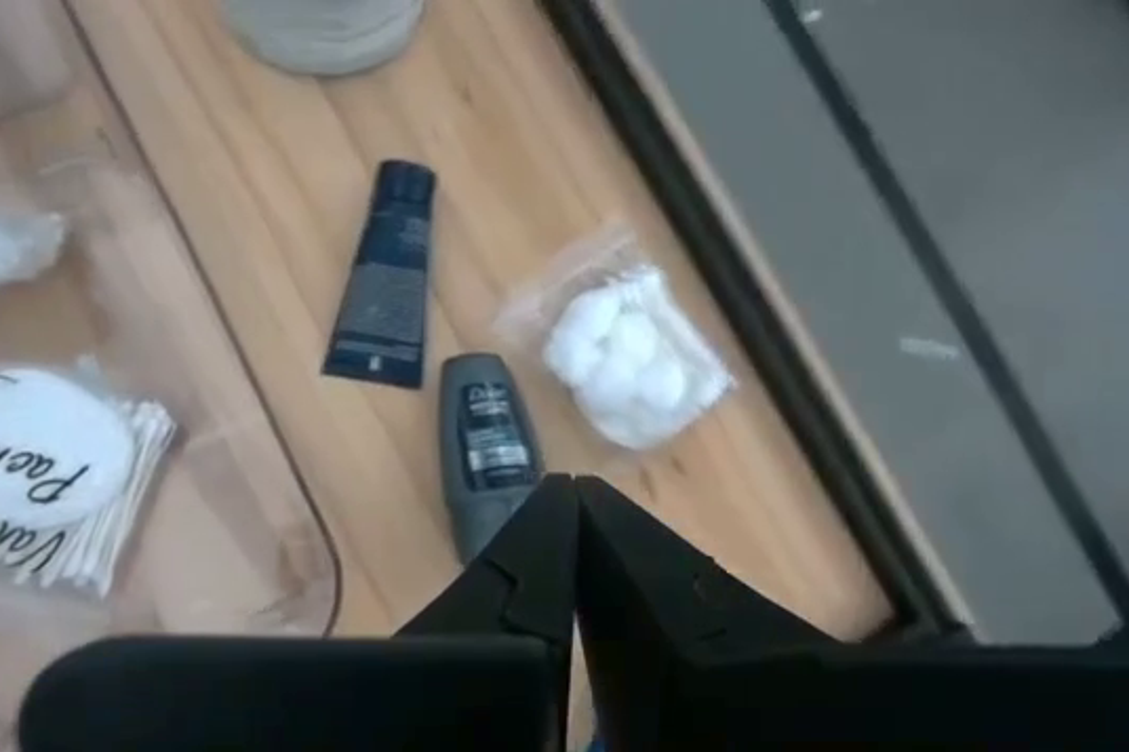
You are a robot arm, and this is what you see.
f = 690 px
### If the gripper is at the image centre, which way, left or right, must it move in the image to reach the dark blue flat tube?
left

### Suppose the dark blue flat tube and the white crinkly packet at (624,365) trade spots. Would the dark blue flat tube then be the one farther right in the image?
yes

